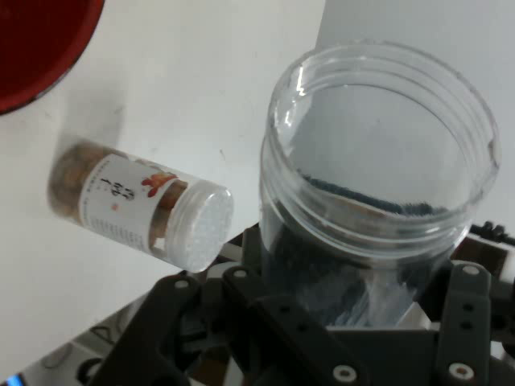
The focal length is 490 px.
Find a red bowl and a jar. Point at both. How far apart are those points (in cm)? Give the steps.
Red bowl: pixel (45, 34), depth ≈ 25.8 cm
Jar: pixel (172, 215), depth ≈ 31.9 cm
Offset across the image ≈ 11.3 cm
Depth offset = 31.9 - 25.8 = 6.1 cm
Distance = √(offset across the image² + depth offset²) = √(11.3² + 6.1²) = 12.8 cm
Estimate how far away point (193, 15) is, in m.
0.452
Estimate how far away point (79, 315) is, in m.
0.436
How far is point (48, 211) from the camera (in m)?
0.362
